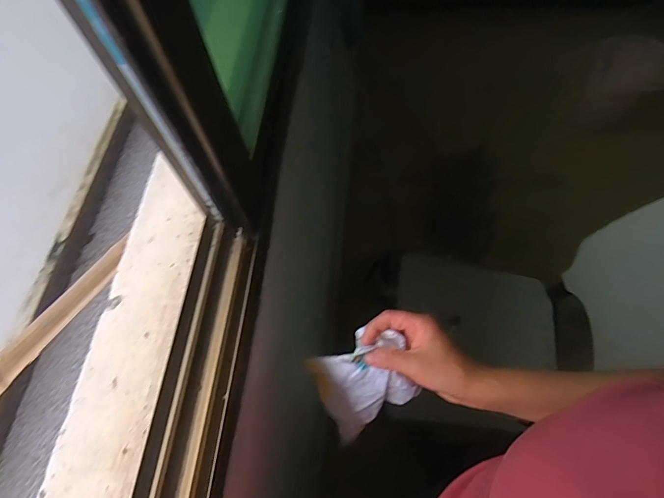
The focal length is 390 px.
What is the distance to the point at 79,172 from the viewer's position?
4.763 feet

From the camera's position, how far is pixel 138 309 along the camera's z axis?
15.97 inches

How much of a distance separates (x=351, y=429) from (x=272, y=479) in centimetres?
69.1

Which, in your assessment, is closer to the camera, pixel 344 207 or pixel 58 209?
pixel 344 207

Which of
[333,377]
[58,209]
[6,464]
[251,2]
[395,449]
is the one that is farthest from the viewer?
[58,209]

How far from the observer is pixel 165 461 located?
1.132 ft

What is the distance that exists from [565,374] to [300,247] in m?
0.979

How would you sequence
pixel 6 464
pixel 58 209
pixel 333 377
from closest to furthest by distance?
pixel 333 377, pixel 6 464, pixel 58 209

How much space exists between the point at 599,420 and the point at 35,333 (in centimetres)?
69.4

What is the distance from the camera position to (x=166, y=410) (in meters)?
0.361

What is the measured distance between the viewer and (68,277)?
140.1cm

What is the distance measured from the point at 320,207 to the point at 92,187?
0.957m

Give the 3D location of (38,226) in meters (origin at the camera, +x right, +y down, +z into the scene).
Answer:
(-1.013, -0.079, 1.342)

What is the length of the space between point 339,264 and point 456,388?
95.0 cm

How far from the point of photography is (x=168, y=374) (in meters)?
0.371

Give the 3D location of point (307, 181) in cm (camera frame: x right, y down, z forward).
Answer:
(-7.4, -20.1, 116.9)

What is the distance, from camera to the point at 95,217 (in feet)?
5.083

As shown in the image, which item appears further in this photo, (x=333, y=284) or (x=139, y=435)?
(x=333, y=284)

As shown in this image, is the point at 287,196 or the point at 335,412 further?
the point at 287,196

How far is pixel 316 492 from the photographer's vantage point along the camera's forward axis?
3.368ft

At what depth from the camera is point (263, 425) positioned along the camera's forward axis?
104.2 centimetres

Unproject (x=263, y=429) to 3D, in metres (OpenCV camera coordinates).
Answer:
(-0.182, 0.483, 1.041)

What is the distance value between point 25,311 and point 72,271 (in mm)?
193
